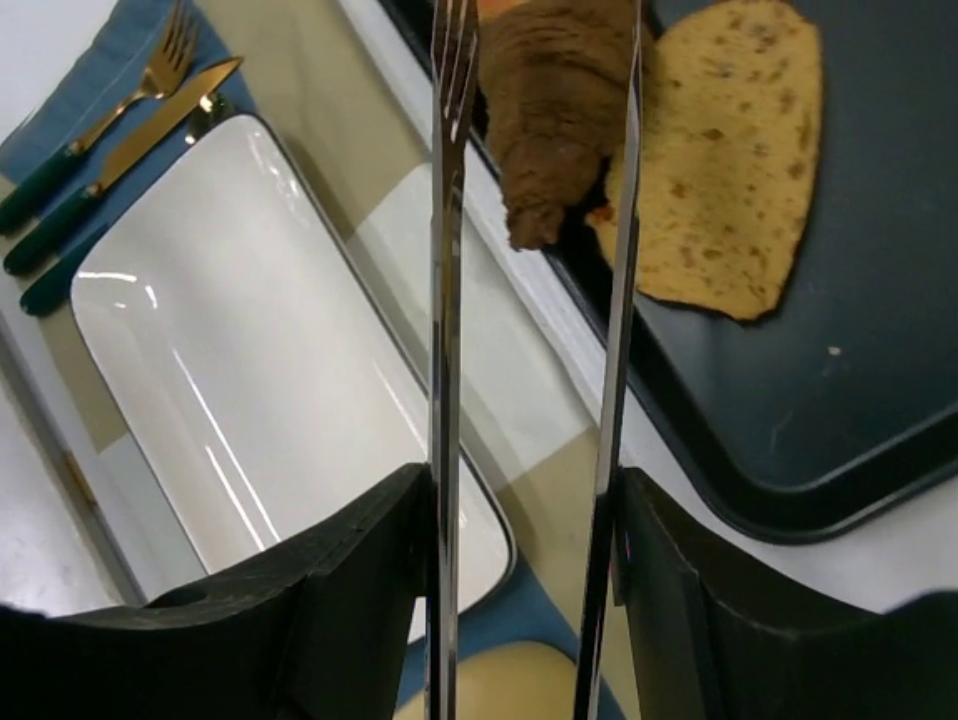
In the picture, is the tan oval slice further left or further right than the dark brown lumpy bread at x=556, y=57? Format: JSON
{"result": "right"}
Toward the plate at x=271, y=400: must the black tray at x=908, y=358 shift left or right in the frame? Format: JSON
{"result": "left"}
With respect to the camera, is the plate at x=271, y=400 moved farther or closer when it's brought to the dark brown lumpy bread? Format: JSON
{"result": "closer"}
Toward the dark brown lumpy bread in the image: is the black tray at x=908, y=358 moved up or down? Format: JSON
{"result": "up"}
